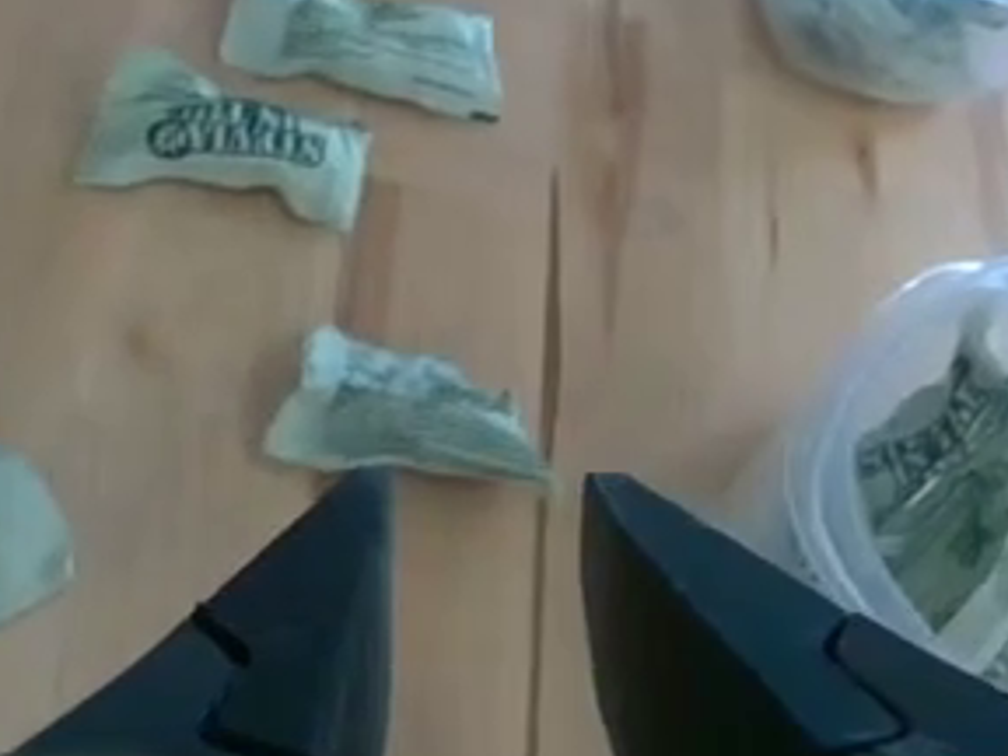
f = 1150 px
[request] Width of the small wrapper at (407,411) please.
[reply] around 0.02 meters
